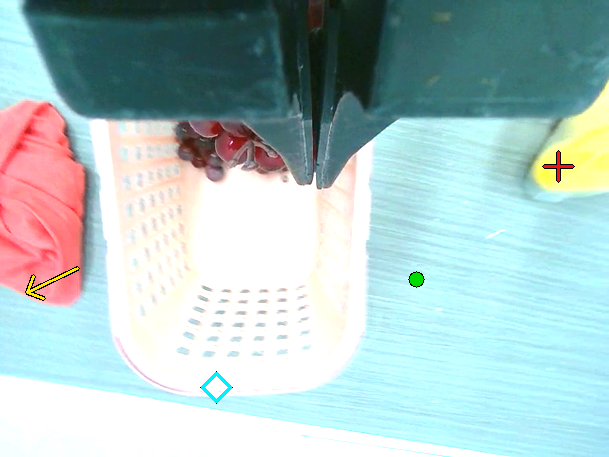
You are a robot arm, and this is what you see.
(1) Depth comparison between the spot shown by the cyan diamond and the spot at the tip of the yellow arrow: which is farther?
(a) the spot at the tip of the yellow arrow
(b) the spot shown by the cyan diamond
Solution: a
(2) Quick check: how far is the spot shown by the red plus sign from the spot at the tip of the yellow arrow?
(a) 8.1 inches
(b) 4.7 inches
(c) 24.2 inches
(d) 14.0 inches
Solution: c
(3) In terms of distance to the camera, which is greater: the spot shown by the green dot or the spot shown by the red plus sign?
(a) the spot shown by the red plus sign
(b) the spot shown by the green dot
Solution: b
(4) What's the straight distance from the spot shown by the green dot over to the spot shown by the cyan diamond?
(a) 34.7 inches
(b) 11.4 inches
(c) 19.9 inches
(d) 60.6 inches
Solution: b
